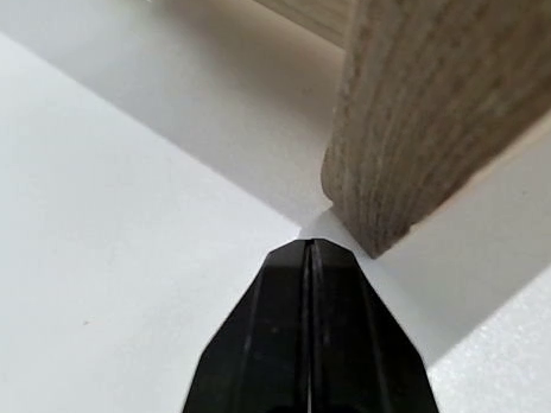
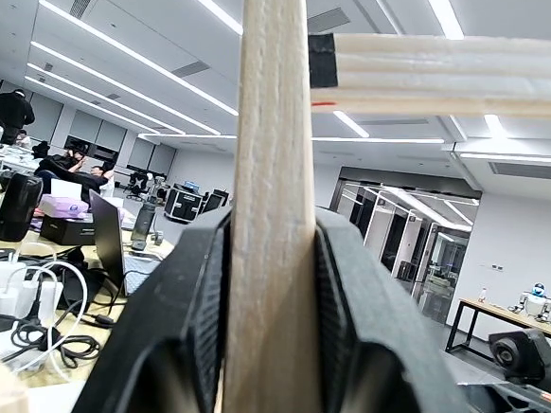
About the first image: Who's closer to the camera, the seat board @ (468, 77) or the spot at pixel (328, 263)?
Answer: the seat board @ (468, 77)
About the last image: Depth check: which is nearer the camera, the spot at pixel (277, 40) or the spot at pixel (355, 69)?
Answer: the spot at pixel (277, 40)
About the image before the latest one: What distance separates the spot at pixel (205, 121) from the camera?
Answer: 0.126 m
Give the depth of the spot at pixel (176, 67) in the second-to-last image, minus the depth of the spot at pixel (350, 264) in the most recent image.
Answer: 0.079 m
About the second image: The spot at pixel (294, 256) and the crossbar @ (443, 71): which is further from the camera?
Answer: the crossbar @ (443, 71)
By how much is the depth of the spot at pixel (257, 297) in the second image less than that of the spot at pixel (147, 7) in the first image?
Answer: 0.092 m
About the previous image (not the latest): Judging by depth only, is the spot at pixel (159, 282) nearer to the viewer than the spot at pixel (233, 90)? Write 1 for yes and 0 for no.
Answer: 1
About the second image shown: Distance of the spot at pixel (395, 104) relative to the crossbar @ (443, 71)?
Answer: 0.028 m
